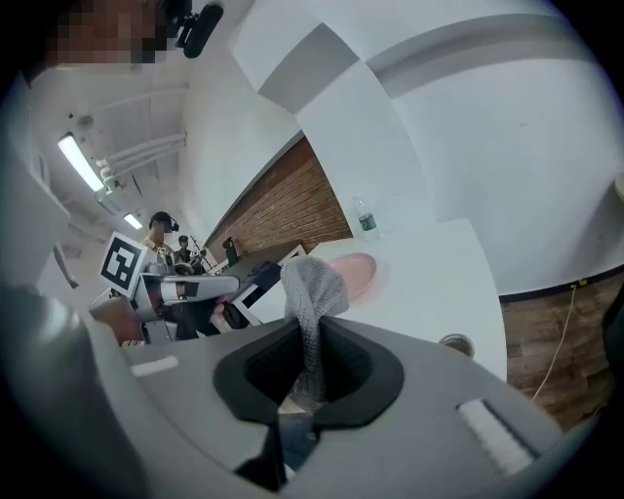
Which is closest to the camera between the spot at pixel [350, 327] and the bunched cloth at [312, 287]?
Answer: The spot at pixel [350, 327].
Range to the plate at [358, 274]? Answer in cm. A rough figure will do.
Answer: Approx. 48 cm.
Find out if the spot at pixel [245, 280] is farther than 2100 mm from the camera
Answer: No.
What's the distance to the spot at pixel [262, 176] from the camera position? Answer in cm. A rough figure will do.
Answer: Approx. 124 cm.
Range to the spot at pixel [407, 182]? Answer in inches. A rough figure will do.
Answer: Approx. 20 in.
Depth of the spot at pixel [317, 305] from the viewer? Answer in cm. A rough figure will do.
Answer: Approx. 10 cm.
